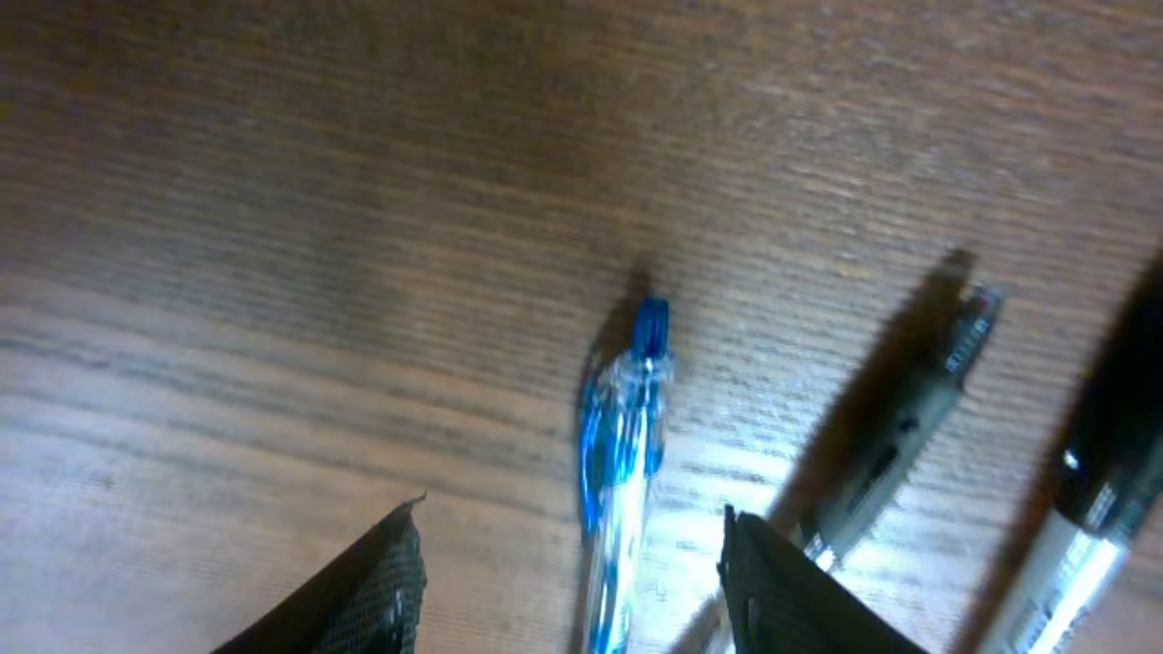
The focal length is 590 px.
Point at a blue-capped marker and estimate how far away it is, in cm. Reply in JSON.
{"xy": [624, 393], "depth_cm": 11.2}
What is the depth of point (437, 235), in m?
0.107
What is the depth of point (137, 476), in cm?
12.8
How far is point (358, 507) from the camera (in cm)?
12.9
